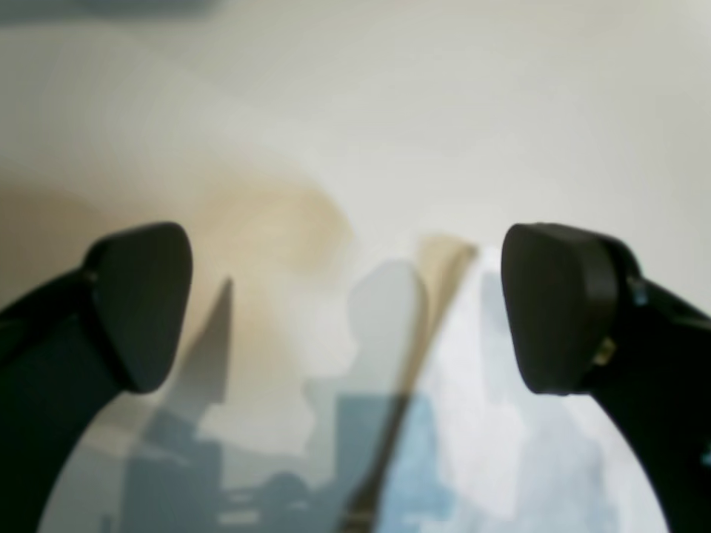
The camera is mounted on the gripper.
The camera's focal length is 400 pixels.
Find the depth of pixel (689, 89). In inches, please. 7
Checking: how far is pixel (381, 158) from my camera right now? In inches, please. 7
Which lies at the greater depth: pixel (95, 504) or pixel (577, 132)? pixel (577, 132)
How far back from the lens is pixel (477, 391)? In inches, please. 6
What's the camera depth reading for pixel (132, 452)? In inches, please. 5
